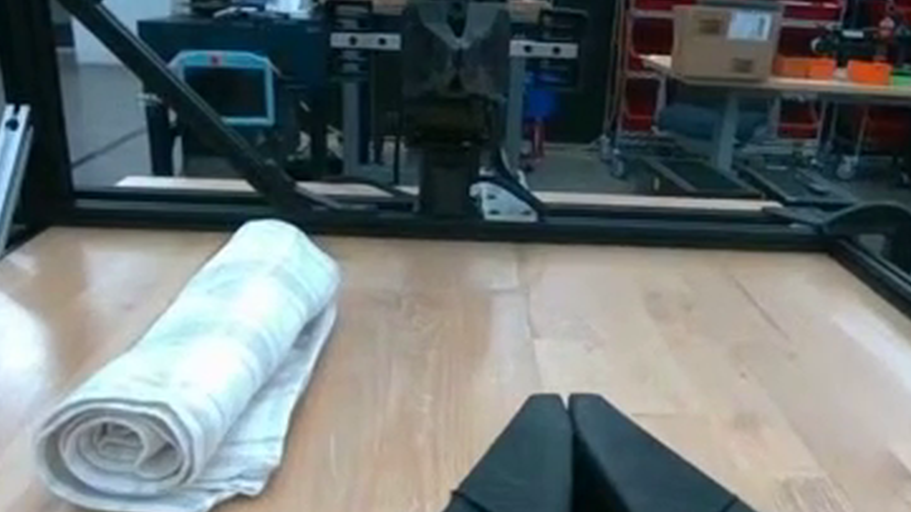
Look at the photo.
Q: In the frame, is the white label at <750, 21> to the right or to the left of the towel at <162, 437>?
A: right
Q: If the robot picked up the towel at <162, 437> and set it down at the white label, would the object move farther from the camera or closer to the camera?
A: farther
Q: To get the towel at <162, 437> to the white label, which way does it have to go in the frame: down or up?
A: up
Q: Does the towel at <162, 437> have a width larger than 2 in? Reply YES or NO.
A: YES
